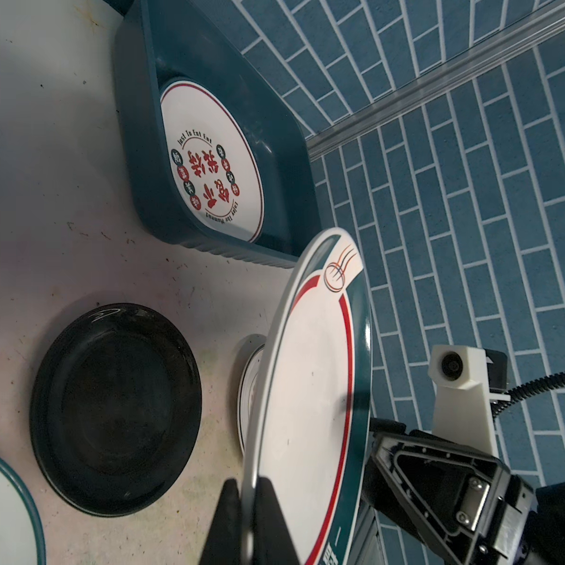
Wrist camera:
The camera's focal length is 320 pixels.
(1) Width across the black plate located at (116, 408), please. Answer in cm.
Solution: My estimate is 14.5 cm.
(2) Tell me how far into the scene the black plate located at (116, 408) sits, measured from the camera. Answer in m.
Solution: It's about 0.254 m away.
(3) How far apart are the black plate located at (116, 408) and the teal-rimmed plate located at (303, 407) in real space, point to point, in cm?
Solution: The distance is about 16.5 cm.
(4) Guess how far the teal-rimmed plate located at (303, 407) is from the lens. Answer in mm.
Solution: About 160 mm from the camera.
